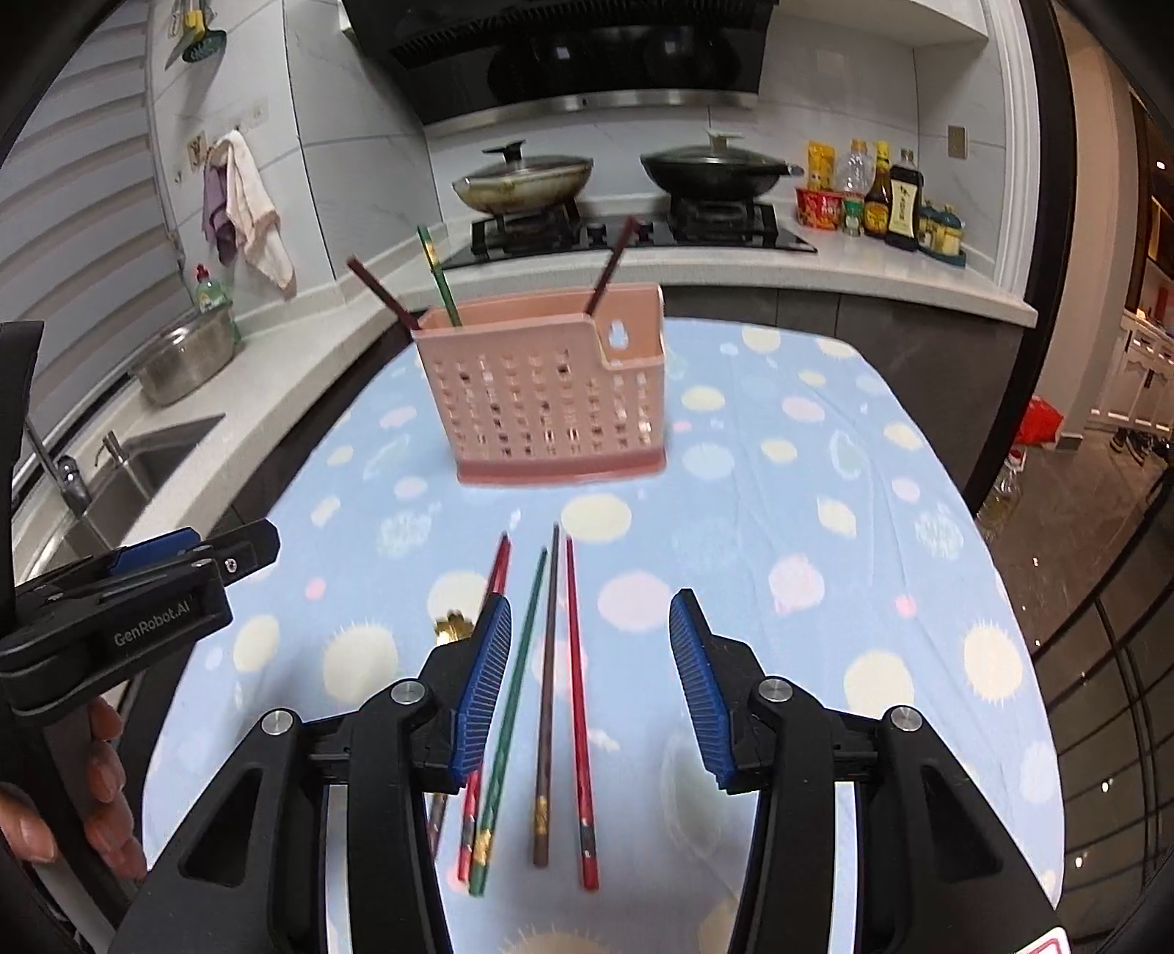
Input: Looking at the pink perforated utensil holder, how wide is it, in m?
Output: 0.179
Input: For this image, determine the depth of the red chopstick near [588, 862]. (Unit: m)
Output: 0.173
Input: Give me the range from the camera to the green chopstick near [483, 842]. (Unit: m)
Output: 0.182
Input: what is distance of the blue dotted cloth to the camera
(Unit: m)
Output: 0.316
